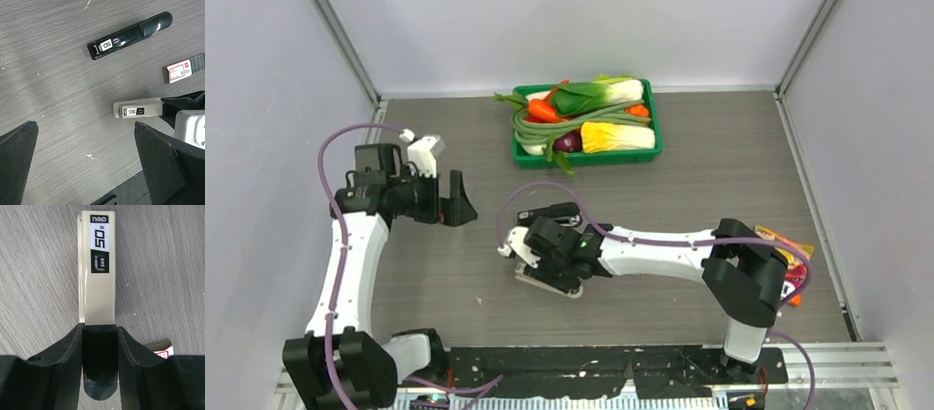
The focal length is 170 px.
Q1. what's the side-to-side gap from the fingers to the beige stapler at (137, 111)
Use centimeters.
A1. 9.8 cm to the right

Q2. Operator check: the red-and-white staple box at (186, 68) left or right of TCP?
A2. right

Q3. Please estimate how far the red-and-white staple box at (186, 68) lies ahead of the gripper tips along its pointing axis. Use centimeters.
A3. 22.6 cm

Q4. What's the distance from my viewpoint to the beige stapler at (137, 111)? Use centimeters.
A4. 32.3 cm

